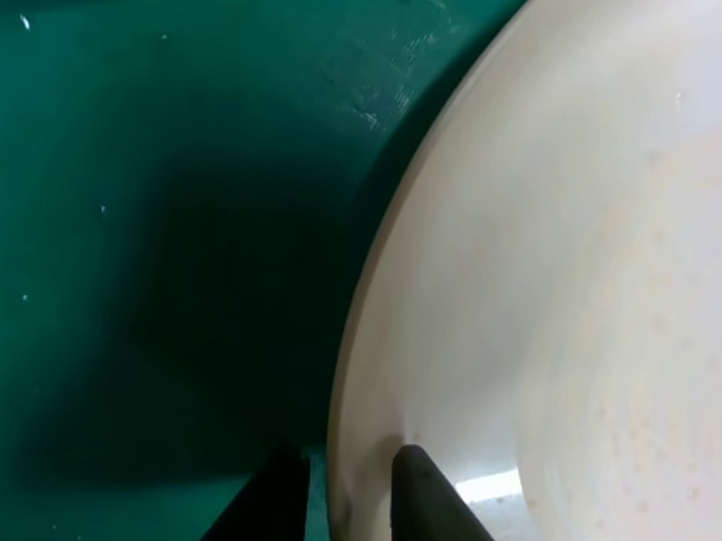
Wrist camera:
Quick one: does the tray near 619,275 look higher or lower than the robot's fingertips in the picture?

higher

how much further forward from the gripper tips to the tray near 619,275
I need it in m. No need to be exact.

0.02 metres

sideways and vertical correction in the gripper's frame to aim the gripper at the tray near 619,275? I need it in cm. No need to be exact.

5 centimetres right; 3 centimetres up

